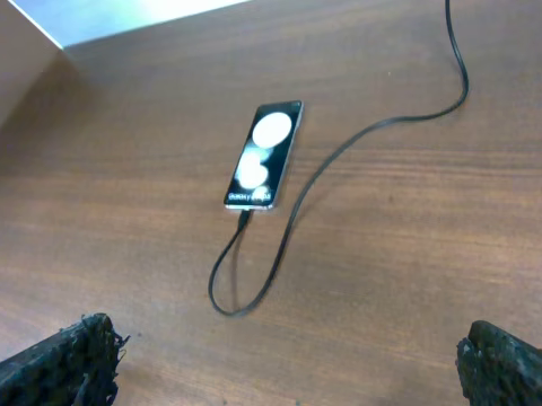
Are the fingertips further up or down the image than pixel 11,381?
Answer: Up.
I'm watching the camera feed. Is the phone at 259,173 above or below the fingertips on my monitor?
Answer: Above.
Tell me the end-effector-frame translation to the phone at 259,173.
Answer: Left: 1.8 inches; down: 3.4 inches; forward: 14.2 inches.
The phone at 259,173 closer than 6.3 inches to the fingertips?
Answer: No.
